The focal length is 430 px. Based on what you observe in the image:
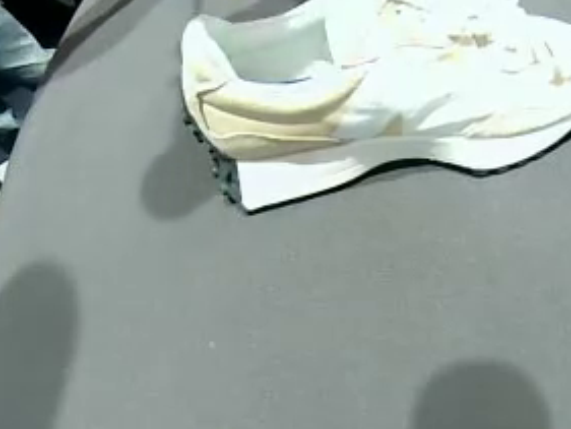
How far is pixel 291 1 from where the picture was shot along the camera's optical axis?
43.5 centimetres

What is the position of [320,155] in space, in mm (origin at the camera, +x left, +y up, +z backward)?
(-20, 36, -262)

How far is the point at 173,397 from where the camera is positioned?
23.5 centimetres

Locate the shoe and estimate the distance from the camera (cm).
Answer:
(389, 86), 21.9 cm

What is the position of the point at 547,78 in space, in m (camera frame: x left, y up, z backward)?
(-0.155, 0.094, -0.225)

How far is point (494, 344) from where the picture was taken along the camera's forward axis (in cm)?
20.3

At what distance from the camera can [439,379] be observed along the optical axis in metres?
0.201

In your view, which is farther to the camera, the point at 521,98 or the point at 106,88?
the point at 106,88

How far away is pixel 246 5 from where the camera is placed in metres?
0.453

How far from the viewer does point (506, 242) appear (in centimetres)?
23.2

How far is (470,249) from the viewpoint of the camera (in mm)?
236

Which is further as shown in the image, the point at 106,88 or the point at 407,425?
the point at 106,88

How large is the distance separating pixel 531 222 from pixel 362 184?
111 mm

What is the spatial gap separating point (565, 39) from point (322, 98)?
0.579 ft

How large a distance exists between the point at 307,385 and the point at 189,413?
73 mm

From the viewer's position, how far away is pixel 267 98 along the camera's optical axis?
22.6 centimetres

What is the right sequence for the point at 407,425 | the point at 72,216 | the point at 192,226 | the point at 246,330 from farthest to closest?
the point at 72,216, the point at 192,226, the point at 246,330, the point at 407,425

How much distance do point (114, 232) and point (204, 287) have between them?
0.100m
